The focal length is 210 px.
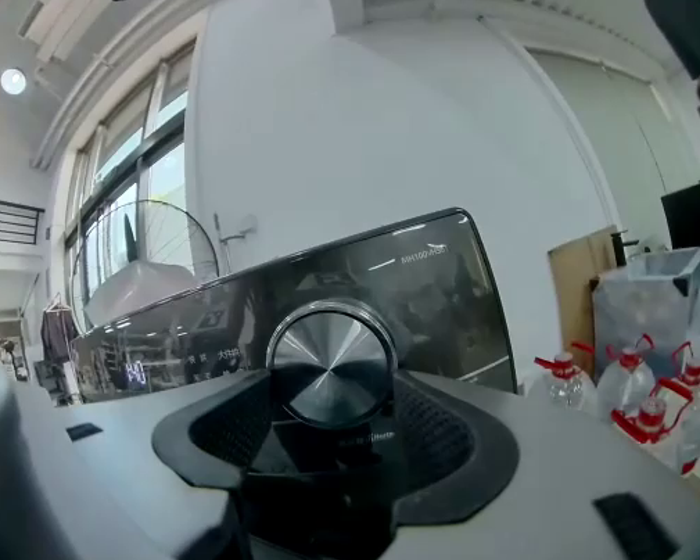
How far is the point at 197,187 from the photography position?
91.9cm

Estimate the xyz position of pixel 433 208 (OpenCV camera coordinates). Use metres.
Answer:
(0.352, -0.296, 0.823)

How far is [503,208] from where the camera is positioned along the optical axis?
792 mm

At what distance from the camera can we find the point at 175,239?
865 millimetres

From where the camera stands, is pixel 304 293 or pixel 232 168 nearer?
pixel 304 293

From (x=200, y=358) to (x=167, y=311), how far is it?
40 mm

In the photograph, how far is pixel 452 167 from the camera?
0.807 m

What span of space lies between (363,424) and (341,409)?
0.021 meters

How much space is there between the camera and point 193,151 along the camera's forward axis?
3.000 ft

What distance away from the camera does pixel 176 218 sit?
82.9cm

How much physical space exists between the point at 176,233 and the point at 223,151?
0.507m

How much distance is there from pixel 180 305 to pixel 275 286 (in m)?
0.067

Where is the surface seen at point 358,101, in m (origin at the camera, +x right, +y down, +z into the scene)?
(0.052, -0.873, 0.833)

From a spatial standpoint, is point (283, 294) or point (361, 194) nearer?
point (283, 294)

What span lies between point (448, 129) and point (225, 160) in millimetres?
1137

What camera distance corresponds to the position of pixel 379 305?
0.343 ft

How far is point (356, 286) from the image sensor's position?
105 millimetres

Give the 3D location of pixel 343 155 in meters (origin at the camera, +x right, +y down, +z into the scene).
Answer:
(-0.027, -0.556, 0.849)

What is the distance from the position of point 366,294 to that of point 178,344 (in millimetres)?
122

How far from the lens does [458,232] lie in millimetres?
116
